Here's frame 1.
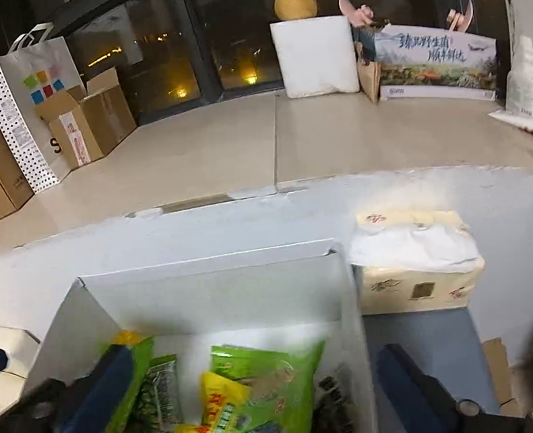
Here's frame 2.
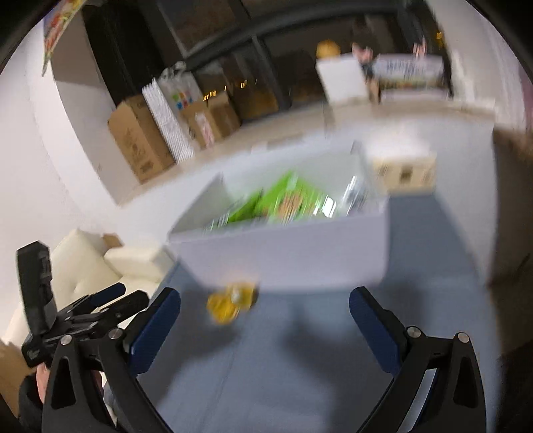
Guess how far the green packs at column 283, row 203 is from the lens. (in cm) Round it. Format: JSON {"estimate_cm": 29}
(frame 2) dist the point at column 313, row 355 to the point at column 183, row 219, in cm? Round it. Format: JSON {"estimate_cm": 27}
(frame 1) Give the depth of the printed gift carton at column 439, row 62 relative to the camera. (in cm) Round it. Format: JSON {"estimate_cm": 46}
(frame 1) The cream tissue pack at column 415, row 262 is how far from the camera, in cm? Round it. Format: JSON {"estimate_cm": 25}
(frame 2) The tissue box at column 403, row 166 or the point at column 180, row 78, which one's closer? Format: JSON {"estimate": "tissue box at column 403, row 166"}
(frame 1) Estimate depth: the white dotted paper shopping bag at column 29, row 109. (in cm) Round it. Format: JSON {"estimate_cm": 51}
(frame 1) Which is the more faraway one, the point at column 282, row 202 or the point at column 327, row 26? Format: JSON {"estimate": "point at column 327, row 26"}
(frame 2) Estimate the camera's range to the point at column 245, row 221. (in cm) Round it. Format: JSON {"estimate_cm": 32}
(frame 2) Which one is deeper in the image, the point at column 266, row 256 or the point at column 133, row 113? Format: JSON {"estimate": "point at column 133, row 113"}
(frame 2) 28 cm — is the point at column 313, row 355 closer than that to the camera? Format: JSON {"estimate": true}
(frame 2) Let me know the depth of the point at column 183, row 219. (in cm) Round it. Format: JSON {"estimate_cm": 32}
